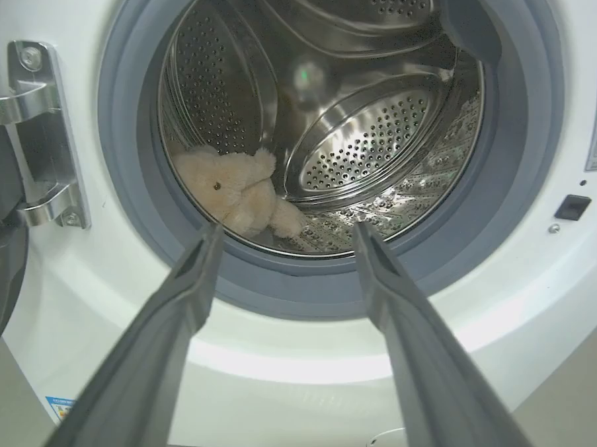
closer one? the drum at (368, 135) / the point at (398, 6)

The point at (398, 6) is closest.

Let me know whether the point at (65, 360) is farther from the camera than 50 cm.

No.

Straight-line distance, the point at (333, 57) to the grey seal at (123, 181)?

42.3 cm

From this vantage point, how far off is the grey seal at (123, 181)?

It's roughly 24.6 cm from the lens.

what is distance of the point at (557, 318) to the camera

I'd estimate 31.0 cm.

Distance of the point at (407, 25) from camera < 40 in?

Yes.

